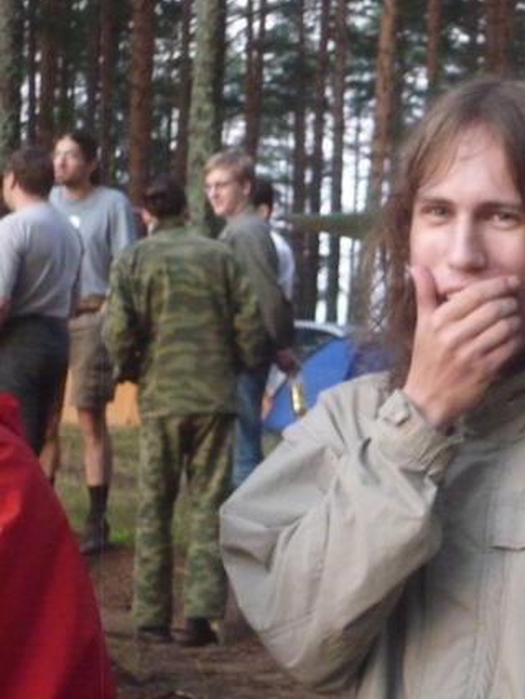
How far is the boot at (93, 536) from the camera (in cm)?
1230.0
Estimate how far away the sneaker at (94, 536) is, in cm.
1230.0
